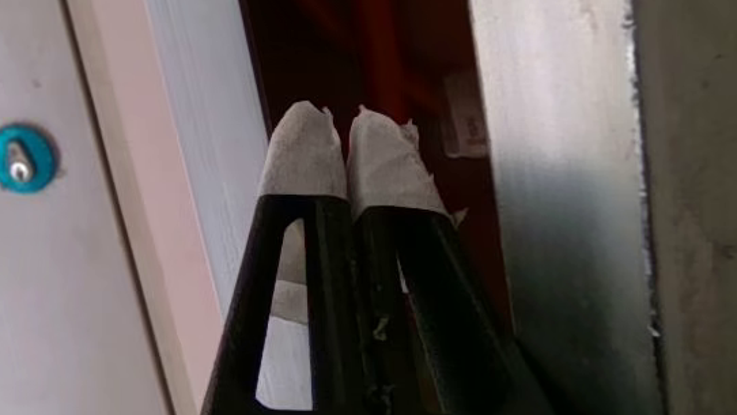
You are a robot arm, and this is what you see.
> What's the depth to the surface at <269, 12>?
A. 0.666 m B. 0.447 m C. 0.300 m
B. 0.447 m
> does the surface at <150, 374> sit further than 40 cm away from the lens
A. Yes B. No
A. Yes
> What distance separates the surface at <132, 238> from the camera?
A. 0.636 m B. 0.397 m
A. 0.636 m
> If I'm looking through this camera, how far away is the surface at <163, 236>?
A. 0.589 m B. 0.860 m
A. 0.589 m
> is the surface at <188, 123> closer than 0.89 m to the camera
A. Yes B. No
A. Yes
